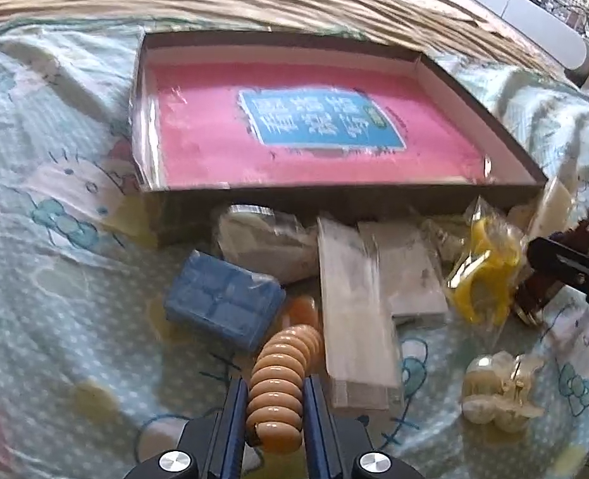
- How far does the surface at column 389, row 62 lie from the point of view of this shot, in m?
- Around 0.401 metres
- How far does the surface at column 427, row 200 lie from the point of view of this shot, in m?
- Around 0.233 metres
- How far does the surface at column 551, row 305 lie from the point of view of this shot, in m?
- Around 0.232 metres
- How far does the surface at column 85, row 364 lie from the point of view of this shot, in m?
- Around 0.142 metres
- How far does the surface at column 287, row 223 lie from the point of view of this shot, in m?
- Around 0.183 metres
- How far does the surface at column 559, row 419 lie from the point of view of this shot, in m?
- Around 0.174 metres
